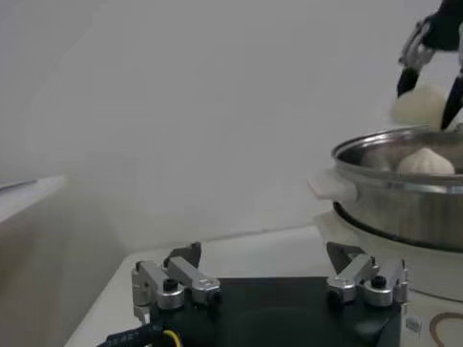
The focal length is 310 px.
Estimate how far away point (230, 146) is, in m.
0.67
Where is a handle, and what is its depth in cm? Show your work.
Position in the image: (331, 186)
Opposite edges: (308, 185), (354, 185)
Apparent size = 354 - 308 = 46 px
True size: about 5.6 cm
Distance = focal length * true size / apparent size = 310 * 5.6 / 46 = 37.7 cm
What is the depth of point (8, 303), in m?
0.73
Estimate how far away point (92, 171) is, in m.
0.67
